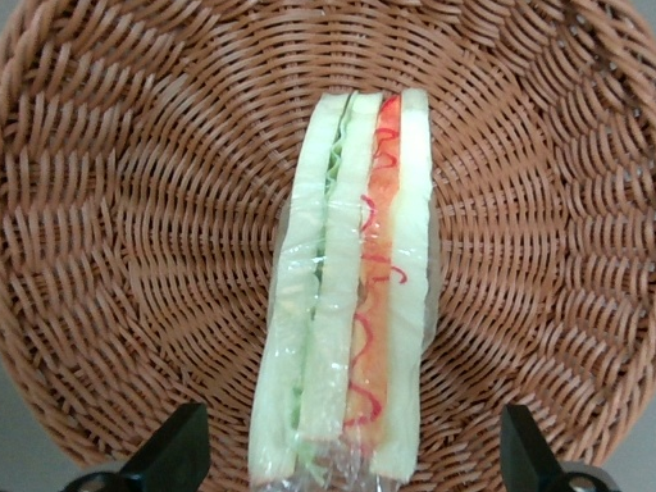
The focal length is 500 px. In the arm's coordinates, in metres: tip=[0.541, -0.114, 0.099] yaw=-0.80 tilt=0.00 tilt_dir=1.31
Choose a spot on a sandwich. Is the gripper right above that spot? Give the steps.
Sandwich: at (347, 309)
Going straight down, the gripper lands at: (358, 411)
Error right in the picture ≈ -0.002 m
Error up in the picture ≈ 0.035 m
Picture right, in the arm's axes = (cos(yaw), sin(yaw)) = (cos(-0.80), sin(-0.80)) = (0.697, -0.717)
Picture up, in the arm's axes = (-sin(yaw), cos(yaw)) = (0.717, 0.697)
Move = error right · picture right + error up · picture up = -0.002 · (0.697, -0.717) + 0.035 · (0.717, 0.697) = (0.024, 0.026) m
New position = tip + move = (0.541, -0.114) + (0.024, 0.026) = (0.565, -0.088) m
Length of the move = √(0.024² + 0.026²) = 0.035 m
Lined up (within 0.02 m)? 0.035 ≥ 0.02, so no
